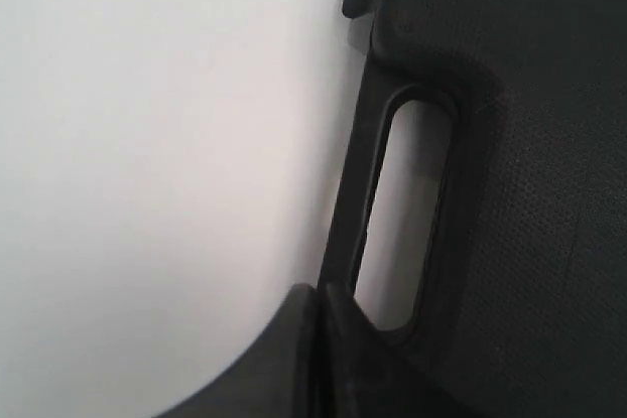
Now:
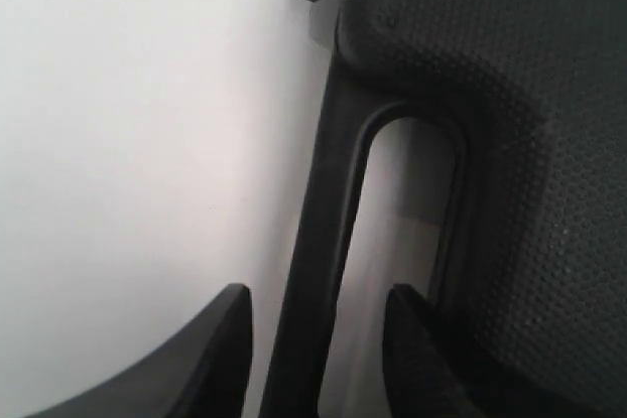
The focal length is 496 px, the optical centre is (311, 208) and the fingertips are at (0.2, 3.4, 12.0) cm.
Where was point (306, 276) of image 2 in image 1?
[348, 200]
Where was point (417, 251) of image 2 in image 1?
[425, 199]
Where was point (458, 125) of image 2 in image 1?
[452, 98]
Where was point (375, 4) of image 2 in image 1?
[397, 18]
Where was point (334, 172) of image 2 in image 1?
[367, 130]
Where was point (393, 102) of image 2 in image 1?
[409, 84]
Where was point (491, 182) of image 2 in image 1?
[472, 133]
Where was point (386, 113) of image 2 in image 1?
[405, 91]
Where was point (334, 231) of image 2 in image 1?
[367, 171]
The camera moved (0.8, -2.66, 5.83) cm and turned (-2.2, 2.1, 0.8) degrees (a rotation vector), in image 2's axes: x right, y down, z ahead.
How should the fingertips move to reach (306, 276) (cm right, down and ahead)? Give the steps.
Match in image 1: (348, 200)
Lens distortion: small
Corrected for the turn = (348, 200) rotated by (2.2, -2.1, -0.8) degrees = (330, 181)
Parallax in y = 181 − 276 = -95 px
Pixels from centre = 181 − 208 = -27 px
Depth = (focal length × move down − pixels from centre × move ahead) / parallax = (496 × (-2.66) − (-27) × 5.83) / (-95) = (-1319.36 − (-157.41)) / (-95) = -1161.95 / (-95) = 12.2 cm
Right of the camera = (x − centre x) × depth / focal length = (306 − 311) × 12.2 / 496 = -0.1 cm
Down from the camera = (y − centre y) × depth / focal length = (276 − 208) × 12.2 / 496 = 1.7 cm
Offset = (right, down, depth) − fingertips = (-0.1, 1.7, 12.2) − (0.2, 3.4, 12.0) = (-0.3, -1.7, 0.2) cm
Would the fingertips close on that exact spot? maybe
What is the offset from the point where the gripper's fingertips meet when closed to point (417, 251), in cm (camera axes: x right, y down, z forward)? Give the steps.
Match in image 1: (425, 199)
Lens distortion: small
Corrected for the turn = (425, 199) rotated by (2.2, -2.1, -0.8) degrees = (406, 179)
Parallax in y = 179 − 251 = -72 px
Pixels from centre = 179 − 208 = -29 px
Depth = (focal length × move down − pixels from centre × move ahead) / parallax = (496 × (-2.66) − (-29) × 5.83) / (-72) = (-1319.36 − (-169.07)) / (-72) = -1150.29 / (-72) = 16.0 cm
Right of the camera = (x − centre x) × depth / focal length = (417 − 311) × 16.0 / 496 = 3.4 cm
Down from the camera = (y − centre y) × depth / focal length = (251 − 208) × 16.0 / 496 = 1.4 cm
Offset = (right, down, depth) − fingertips = (3.4, 1.4, 16.0) − (0.2, 3.4, 12.0) = (3.2, -2.0, 4.0) cm
Would the fingertips close on that exact spot? no
